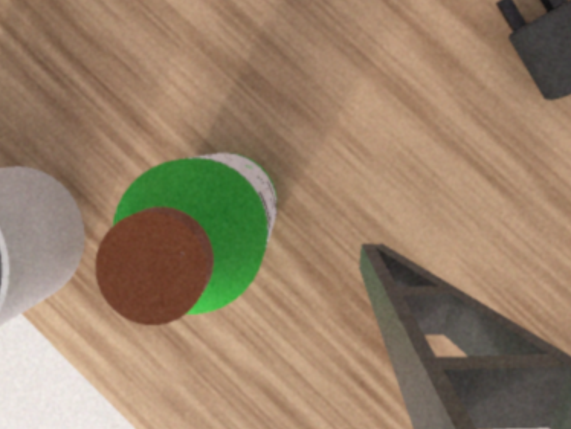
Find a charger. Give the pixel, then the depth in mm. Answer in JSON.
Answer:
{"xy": [565, 40], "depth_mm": 273}

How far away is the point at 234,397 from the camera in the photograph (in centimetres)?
33.4

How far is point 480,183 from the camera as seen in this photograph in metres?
0.317

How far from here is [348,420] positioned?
13.16 inches

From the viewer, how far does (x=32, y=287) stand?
0.267 metres

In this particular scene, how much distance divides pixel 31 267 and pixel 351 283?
0.545ft

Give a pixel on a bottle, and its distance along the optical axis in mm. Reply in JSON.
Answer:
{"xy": [174, 249], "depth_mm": 150}

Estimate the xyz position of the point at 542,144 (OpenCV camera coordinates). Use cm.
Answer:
(13.2, -3.7, 31.4)

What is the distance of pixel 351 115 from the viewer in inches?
12.35

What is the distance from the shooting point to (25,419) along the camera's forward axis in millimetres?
339

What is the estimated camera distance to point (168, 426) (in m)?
0.337

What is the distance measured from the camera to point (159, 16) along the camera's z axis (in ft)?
1.012

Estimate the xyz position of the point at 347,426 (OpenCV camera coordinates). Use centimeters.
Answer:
(3.2, 11.5, 33.5)
